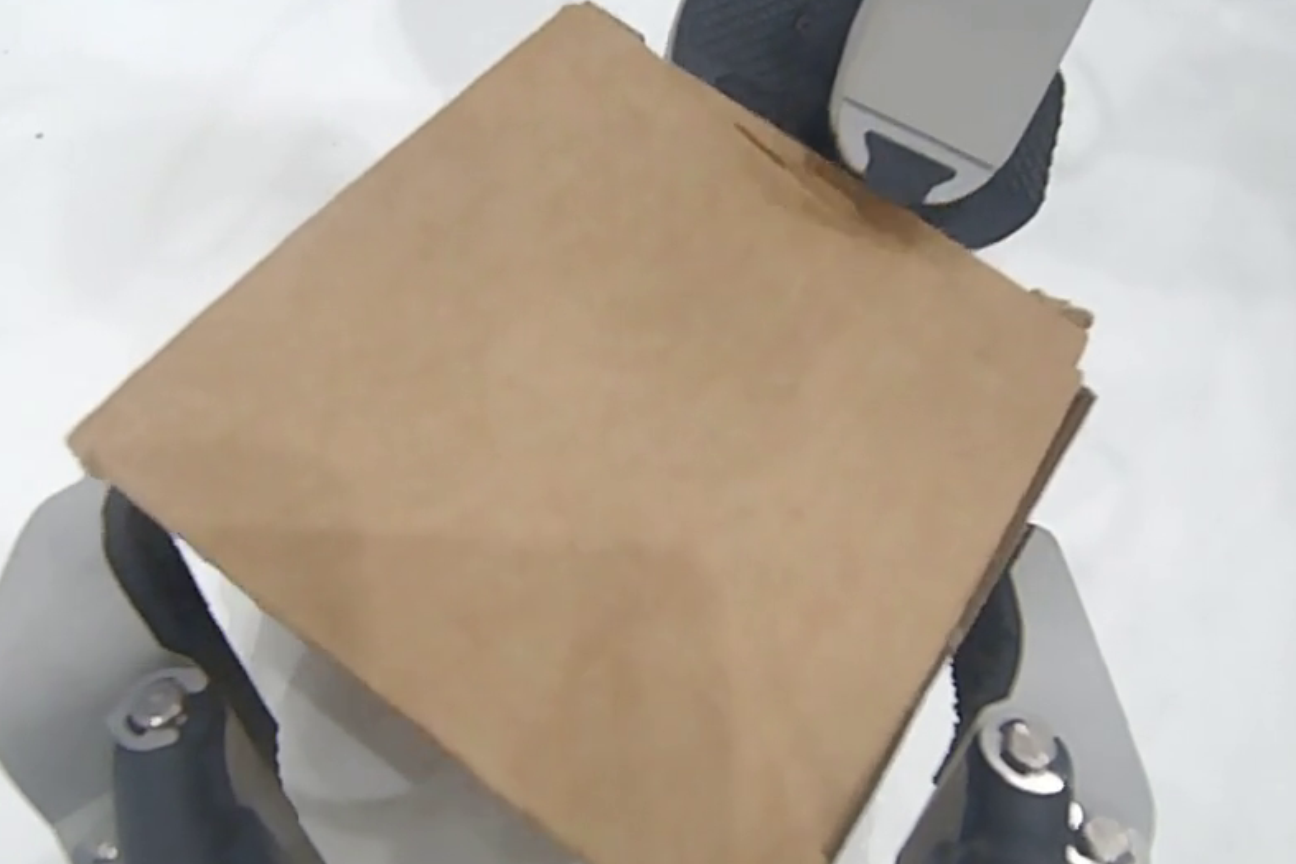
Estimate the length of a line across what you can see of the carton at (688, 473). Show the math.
Real size ≈ 8.7 cm
Opposite edges: (338, 195), (936, 669)
Size in pixels = √((936 − 338)² + (669 − 195)²) = 763 px
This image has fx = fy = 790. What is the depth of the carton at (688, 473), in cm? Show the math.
Distance = focal length × real size / size in pixels = 790 × 8.7 / 763 = 9.0 cm
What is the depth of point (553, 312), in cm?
9.1
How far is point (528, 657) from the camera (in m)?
0.080
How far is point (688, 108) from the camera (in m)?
0.110
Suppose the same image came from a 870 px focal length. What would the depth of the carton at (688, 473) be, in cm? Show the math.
Distance = focal length × real size / size in pixels = 870 × 8.7 / 763 = 9.9 cm
